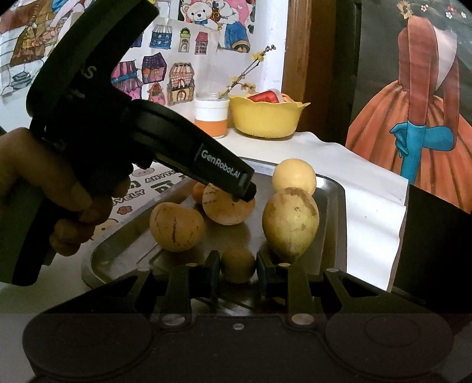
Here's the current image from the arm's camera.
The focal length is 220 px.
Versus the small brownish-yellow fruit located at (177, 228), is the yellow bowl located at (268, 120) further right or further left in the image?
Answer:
right
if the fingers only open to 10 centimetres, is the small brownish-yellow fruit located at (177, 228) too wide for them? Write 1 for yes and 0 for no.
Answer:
0
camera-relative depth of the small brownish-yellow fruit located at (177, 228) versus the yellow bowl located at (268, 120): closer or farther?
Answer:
closer
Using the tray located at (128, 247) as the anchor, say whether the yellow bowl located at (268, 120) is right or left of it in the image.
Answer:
right
